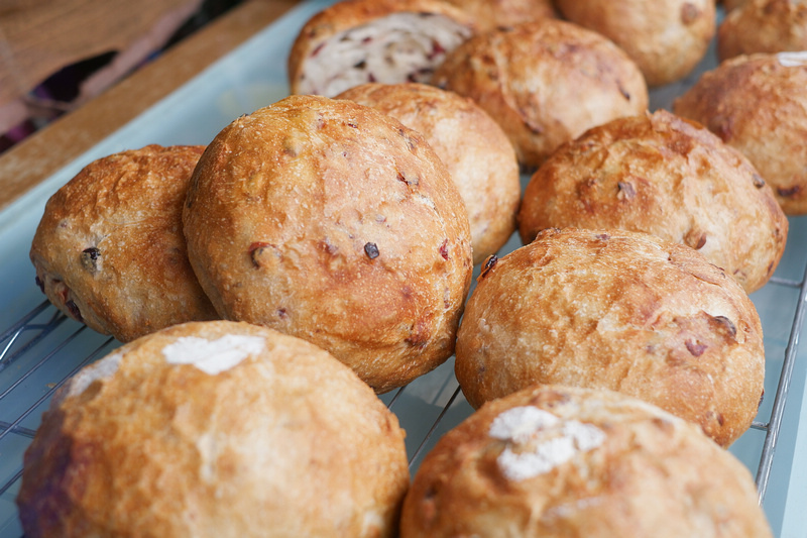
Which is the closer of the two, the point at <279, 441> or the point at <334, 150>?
the point at <279, 441>
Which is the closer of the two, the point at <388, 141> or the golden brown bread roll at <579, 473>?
the golden brown bread roll at <579, 473>
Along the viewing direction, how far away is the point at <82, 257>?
approximately 15.8 inches
